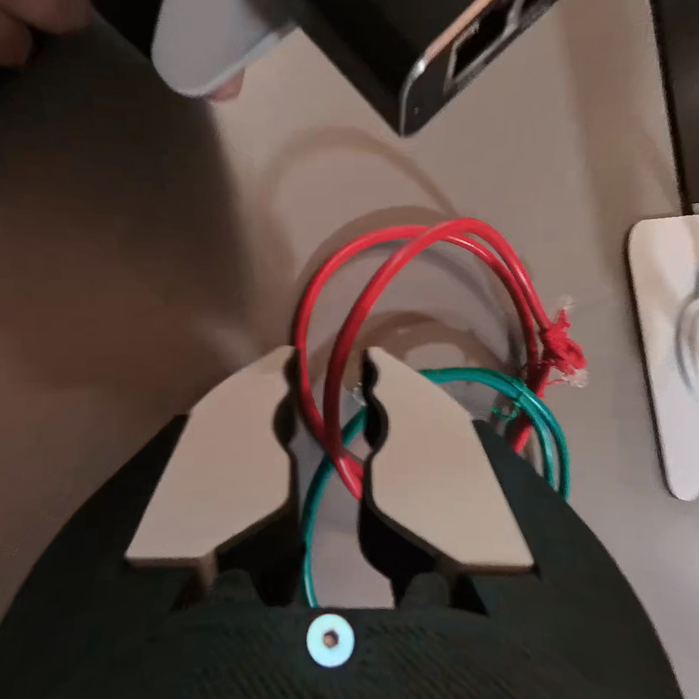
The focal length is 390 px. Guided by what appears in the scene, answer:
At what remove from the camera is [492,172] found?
0.804 ft

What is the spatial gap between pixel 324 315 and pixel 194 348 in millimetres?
59

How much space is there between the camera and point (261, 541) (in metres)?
0.066

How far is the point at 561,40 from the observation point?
0.292m

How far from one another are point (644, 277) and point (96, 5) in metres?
0.359

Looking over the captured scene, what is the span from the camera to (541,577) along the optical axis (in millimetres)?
61

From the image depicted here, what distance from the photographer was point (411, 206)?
0.211 meters

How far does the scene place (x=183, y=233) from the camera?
0.503 ft

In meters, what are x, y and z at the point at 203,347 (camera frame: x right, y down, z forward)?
(-0.059, 0.000, 0.152)

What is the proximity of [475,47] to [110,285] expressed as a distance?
5.15 inches

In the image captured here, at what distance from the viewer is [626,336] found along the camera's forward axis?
301 millimetres

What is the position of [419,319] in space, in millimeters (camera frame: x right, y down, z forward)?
(36, -14, 207)

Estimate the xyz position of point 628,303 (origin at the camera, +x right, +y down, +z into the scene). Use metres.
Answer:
(0.210, -0.033, 0.306)

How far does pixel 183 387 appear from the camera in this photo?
0.146 metres

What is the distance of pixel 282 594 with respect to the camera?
0.508 ft

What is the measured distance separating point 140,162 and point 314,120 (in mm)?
83

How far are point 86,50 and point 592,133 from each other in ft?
1.042

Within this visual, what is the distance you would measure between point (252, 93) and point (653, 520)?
1.263 ft
